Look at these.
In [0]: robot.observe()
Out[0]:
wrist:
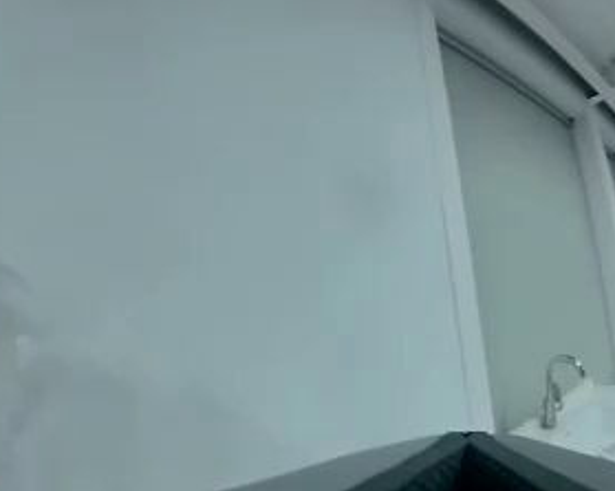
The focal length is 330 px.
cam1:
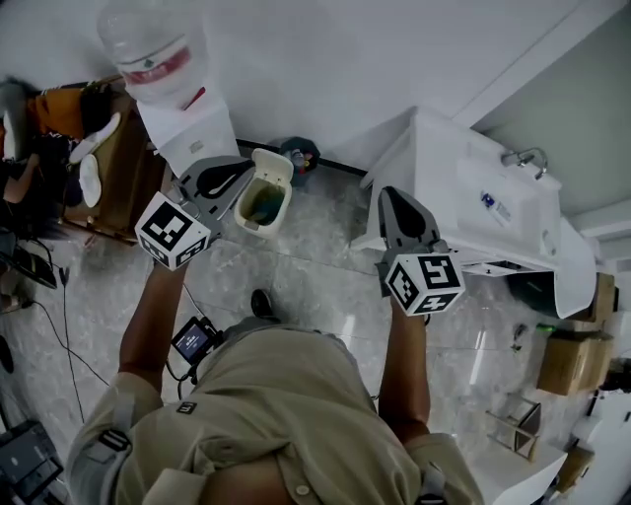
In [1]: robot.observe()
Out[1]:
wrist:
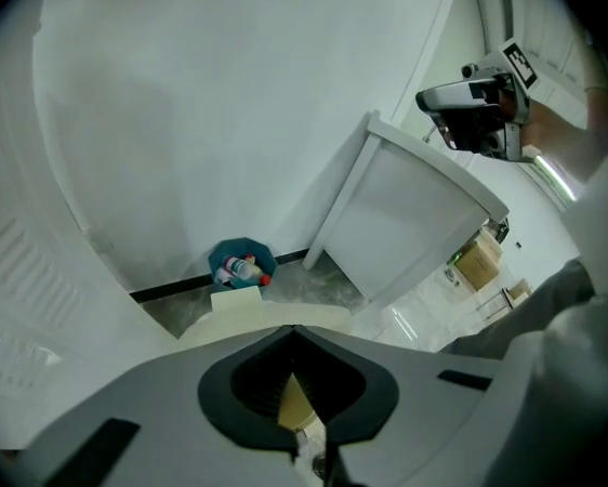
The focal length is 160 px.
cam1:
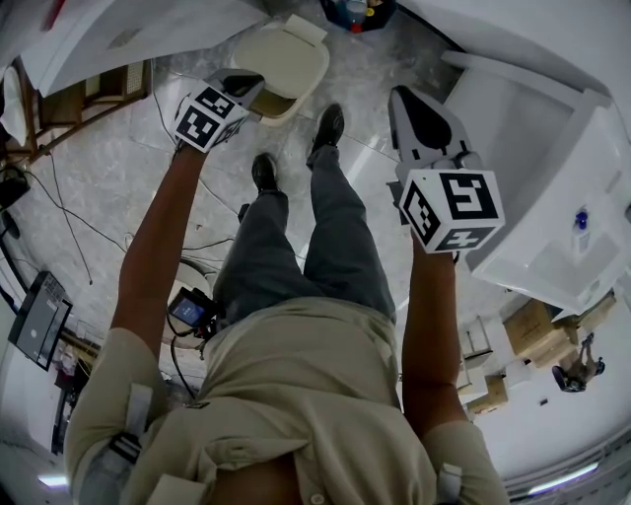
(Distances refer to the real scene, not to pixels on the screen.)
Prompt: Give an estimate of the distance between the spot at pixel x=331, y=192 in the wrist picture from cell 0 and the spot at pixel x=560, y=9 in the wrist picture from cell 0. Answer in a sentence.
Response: The distance separating the spot at pixel x=331, y=192 in the wrist picture from cell 0 and the spot at pixel x=560, y=9 in the wrist picture from cell 0 is roughly 1734 millimeters.

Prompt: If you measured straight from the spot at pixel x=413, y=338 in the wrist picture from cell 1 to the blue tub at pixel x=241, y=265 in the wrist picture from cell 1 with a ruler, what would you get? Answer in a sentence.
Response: The real-world distance between the spot at pixel x=413, y=338 in the wrist picture from cell 1 and the blue tub at pixel x=241, y=265 in the wrist picture from cell 1 is approximately 1092 millimeters.

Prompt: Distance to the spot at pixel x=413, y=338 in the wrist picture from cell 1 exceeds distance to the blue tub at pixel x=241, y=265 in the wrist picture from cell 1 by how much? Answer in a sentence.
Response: The front-to-back separation from the blue tub at pixel x=241, y=265 in the wrist picture from cell 1 back to the spot at pixel x=413, y=338 in the wrist picture from cell 1 is 333 millimeters.

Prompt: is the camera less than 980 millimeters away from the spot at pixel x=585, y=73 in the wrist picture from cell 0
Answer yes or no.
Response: no

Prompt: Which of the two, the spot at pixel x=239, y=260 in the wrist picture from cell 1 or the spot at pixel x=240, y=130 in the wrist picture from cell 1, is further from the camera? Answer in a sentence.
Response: Of the spot at pixel x=239, y=260 in the wrist picture from cell 1 and the spot at pixel x=240, y=130 in the wrist picture from cell 1, the camera is farther from the spot at pixel x=239, y=260 in the wrist picture from cell 1.

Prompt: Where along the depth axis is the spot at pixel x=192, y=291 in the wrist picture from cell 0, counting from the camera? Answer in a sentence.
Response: The camera depth at the spot at pixel x=192, y=291 in the wrist picture from cell 0 is 639 millimeters.

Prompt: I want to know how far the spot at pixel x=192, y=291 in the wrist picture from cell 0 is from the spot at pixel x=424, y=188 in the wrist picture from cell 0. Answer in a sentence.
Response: The 3D distance between the spot at pixel x=192, y=291 in the wrist picture from cell 0 and the spot at pixel x=424, y=188 in the wrist picture from cell 0 comes to 625 millimeters.

